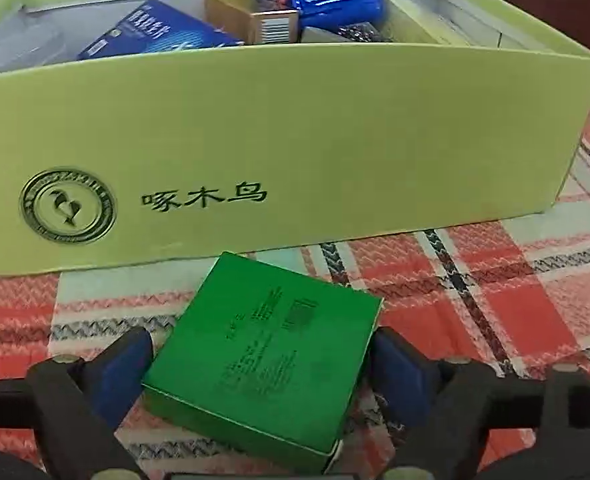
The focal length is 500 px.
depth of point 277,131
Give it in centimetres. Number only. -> 16.5
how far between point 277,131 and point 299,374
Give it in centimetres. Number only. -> 8.0
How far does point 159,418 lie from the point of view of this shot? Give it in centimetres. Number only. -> 14.0
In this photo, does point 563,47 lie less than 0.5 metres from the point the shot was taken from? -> yes
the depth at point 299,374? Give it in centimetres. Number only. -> 13.6
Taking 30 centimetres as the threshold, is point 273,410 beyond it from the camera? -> no
